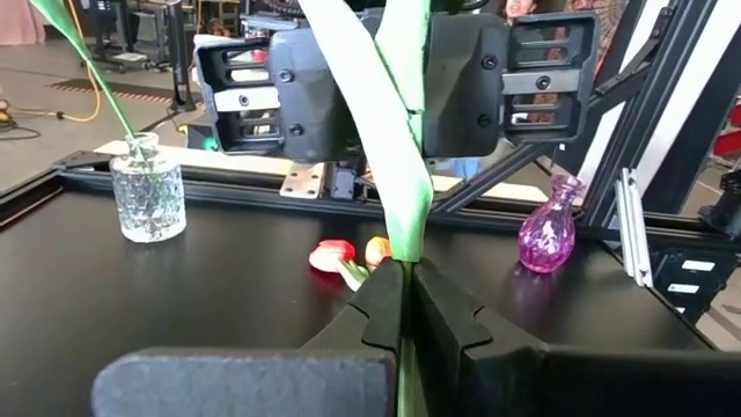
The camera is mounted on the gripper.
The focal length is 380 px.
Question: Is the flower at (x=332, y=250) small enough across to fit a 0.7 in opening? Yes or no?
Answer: No.

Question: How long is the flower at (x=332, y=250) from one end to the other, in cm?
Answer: 4.7 cm.

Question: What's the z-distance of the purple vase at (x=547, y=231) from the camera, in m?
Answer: 0.425 m.

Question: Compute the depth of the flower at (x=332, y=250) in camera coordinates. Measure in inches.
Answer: 15.2 in.

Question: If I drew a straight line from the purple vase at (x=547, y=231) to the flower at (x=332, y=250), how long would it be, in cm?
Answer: 24.3 cm.

